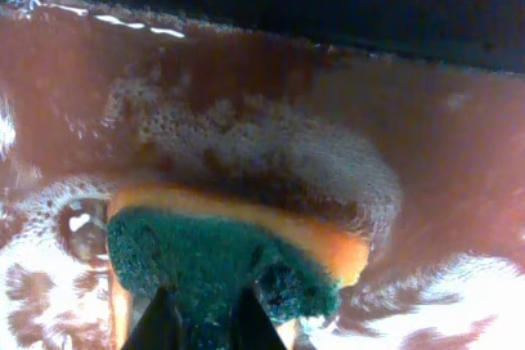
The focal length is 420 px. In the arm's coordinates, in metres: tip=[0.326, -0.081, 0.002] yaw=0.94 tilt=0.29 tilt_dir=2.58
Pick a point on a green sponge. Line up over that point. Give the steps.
Green sponge: pixel (205, 256)
Where the gripper would land: (198, 310)
Error right in the picture ≈ 0.001 m
Error up in the picture ≈ 0.017 m
Picture right, in the arm's axes = (cos(yaw), sin(yaw)) = (cos(0.94), sin(0.94)) = (0.590, 0.808)
Picture up, in the arm's axes = (-sin(yaw), cos(yaw)) = (-0.808, 0.590)
Move = error right × picture right + error up × picture up = 0.001 × (0.590, 0.808) + 0.017 × (-0.808, 0.590) = (-0.013, 0.011) m
New position = tip + move = (0.326, -0.081) + (-0.013, 0.011) = (0.313, -0.070) m
Length of the move = √((-0.013)² + 0.011²) = 0.017 m
Lined up to begin with (within 0.02 m)? 0.017 < 0.02, so yes
